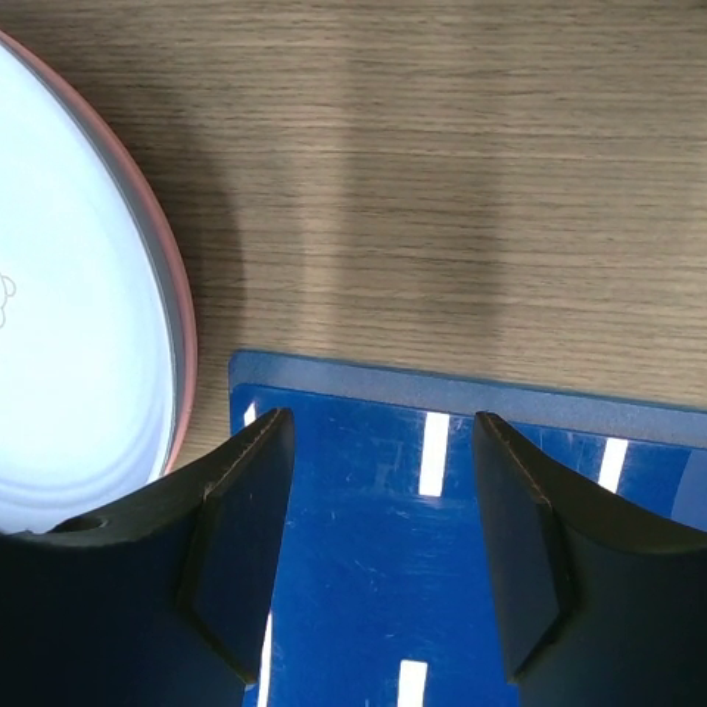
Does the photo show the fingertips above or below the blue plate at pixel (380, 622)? above
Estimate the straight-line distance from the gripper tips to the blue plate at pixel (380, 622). ~12.6 cm
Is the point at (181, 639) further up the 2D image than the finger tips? no
